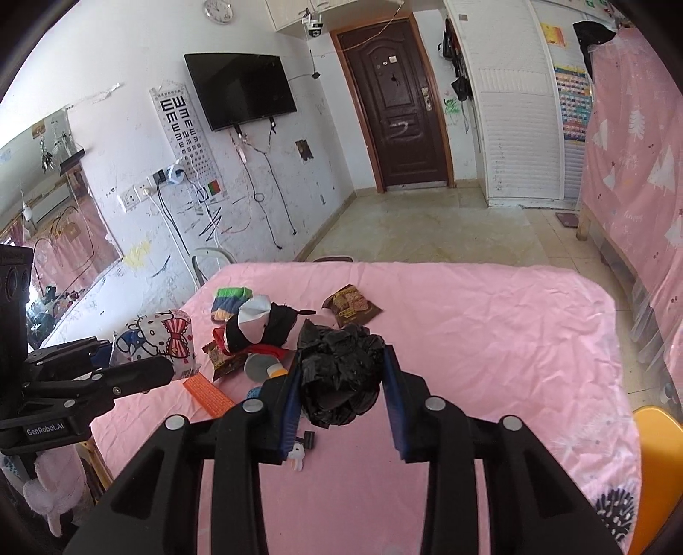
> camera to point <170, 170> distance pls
Roughly 35.6 inches
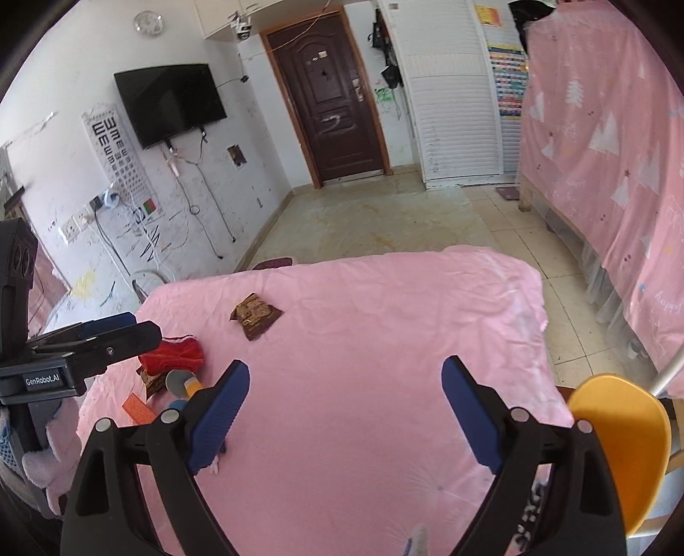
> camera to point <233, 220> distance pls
Roughly 71.1 inches
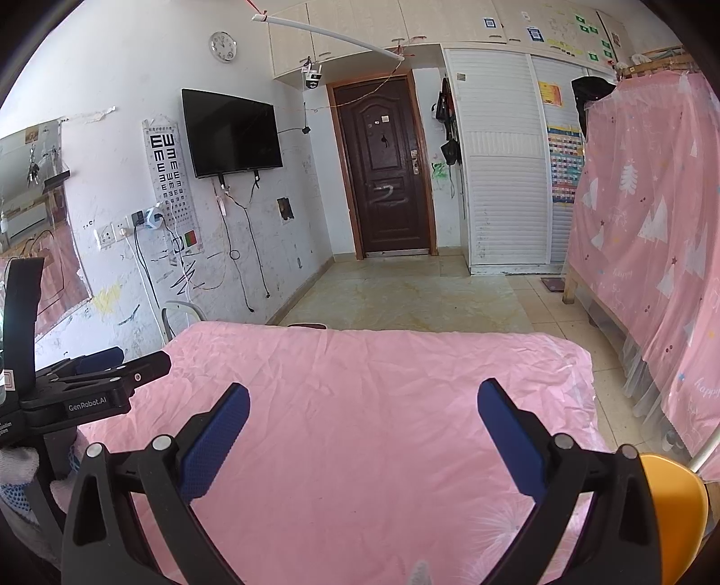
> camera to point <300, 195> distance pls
Roughly 93.4 inches
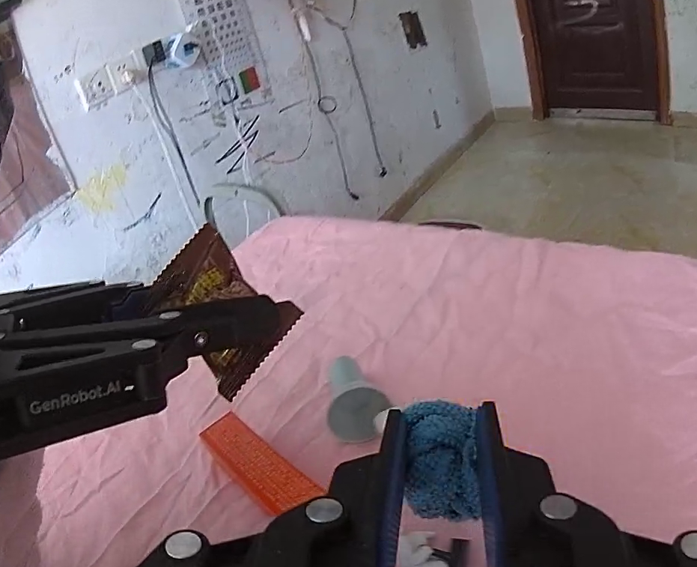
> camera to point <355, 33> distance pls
Roughly 64.7 inches
